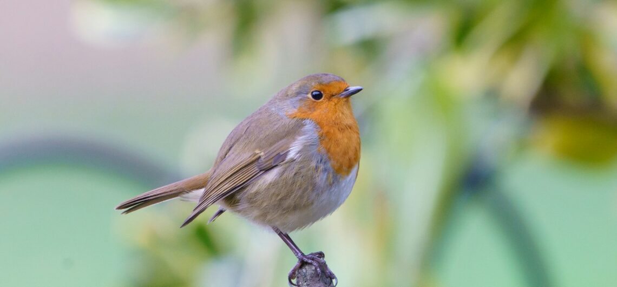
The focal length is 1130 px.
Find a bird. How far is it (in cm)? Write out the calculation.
Location: (281, 164)
Edges: (183, 225), (362, 88)
Size in the image = √((362 - 183)² + (225 - 88)²) = 225 px
True size ≈ 10.7 cm
Depth = focal length × true size / size in the image = 1130 × 10.7 / 225 = 53.7 cm
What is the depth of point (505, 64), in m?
0.556
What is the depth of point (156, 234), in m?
0.569
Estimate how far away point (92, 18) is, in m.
0.598
